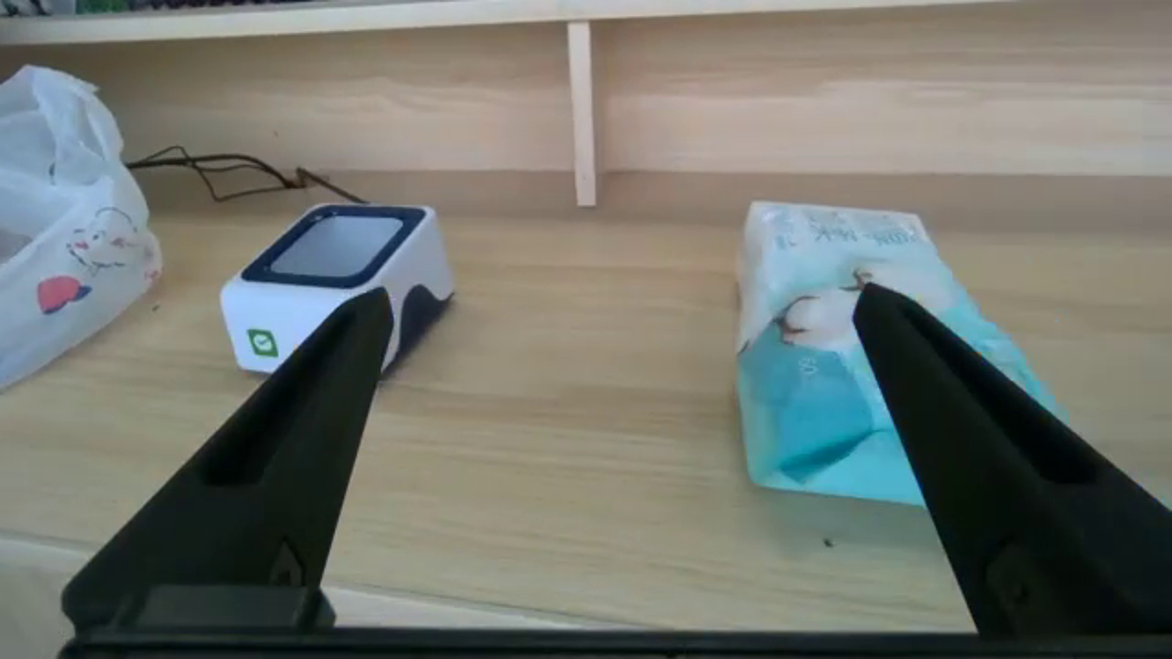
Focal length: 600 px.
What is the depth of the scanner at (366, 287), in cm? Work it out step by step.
Physical size ≈ 13.8 cm
Edges: (222, 289), (452, 286)
Apparent size = √((452 - 222)² + (289 - 286)²) = 230 px
Depth = focal length × physical size / apparent size = 600 × 13.8 / 230 = 36.0 cm
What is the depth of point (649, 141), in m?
0.604
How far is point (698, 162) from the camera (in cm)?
60.2
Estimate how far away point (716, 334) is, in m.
0.369
